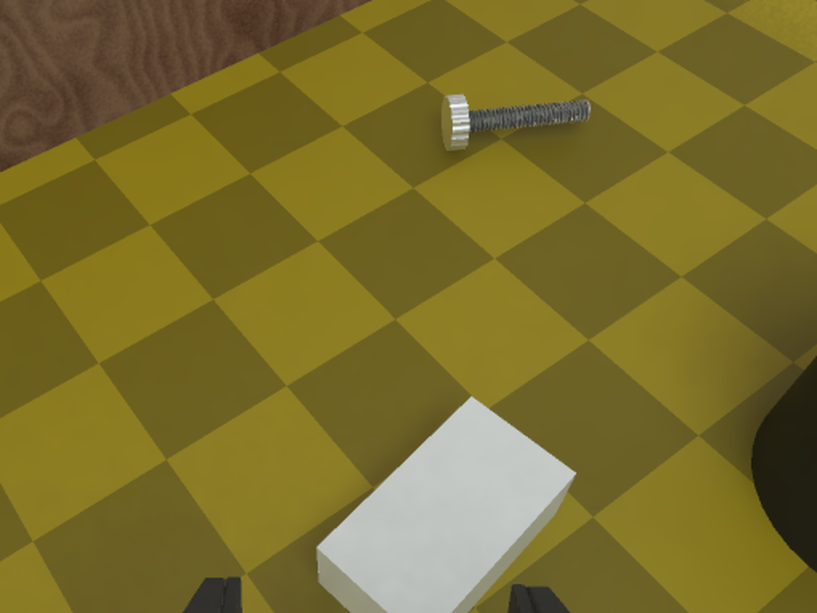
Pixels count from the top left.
does the gripper need to shift right to line up with the bolt near (503, 117)
Reply YES or NO. YES
From this vantage point, how far off is the bolt near (503, 117)? In centimeters, please. No need to be exact. The bolt near (503, 117) sits about 36 centimeters away.
The point at (666, 142) sideways from the fingers: how far? In centimeters, please. No need to be exact. That's 14 centimeters to the right.
Would the tool's pointing direction hit within 3.2 centimeters of the block near (442, 530)? Reply YES or NO. NO
